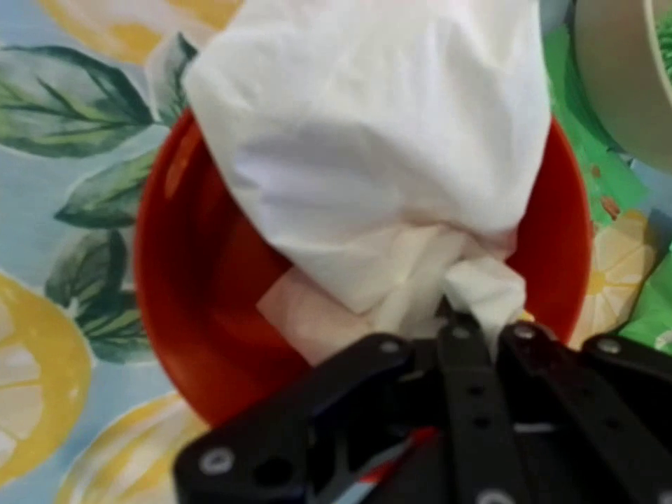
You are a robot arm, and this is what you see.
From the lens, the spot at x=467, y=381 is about 99 mm away.
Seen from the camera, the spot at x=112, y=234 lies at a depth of 184 mm.
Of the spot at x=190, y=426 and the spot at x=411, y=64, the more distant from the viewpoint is the spot at x=190, y=426.
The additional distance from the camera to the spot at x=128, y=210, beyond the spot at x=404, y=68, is 52 mm.
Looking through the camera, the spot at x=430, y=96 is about 134 mm away.
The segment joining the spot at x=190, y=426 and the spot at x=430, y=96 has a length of 146 mm.
